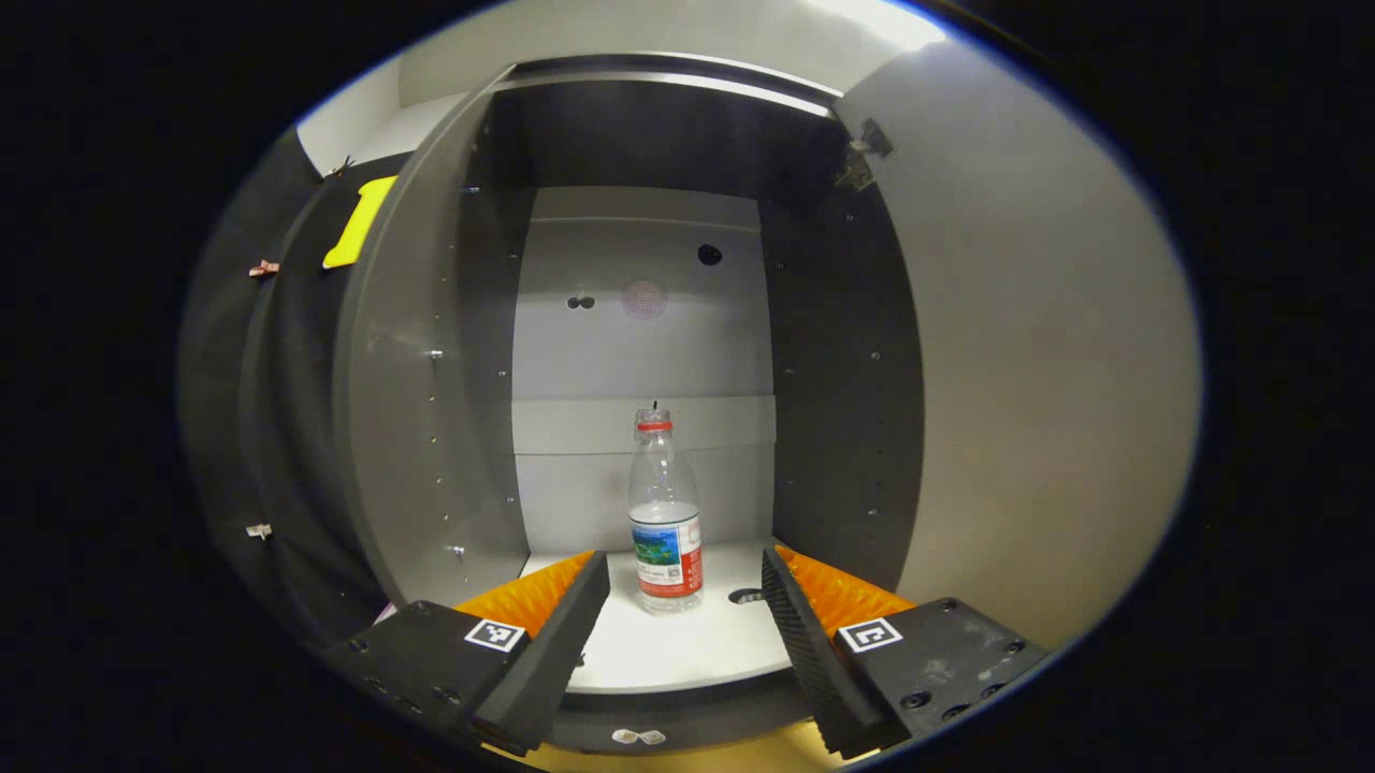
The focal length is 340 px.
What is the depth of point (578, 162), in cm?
35.7
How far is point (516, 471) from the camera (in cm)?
40.1
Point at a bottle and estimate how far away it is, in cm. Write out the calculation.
Location: (666, 529)
Endpoints: (629, 509), (698, 506)
Span in the image = √((698 - 629)² + (509 - 506)²) = 69 px
Physical span ≈ 5.9 cm
Depth = focal length · physical span / span in the image = 340 · 5.9 / 69 = 29.1 cm
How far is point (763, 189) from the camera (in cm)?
44.1
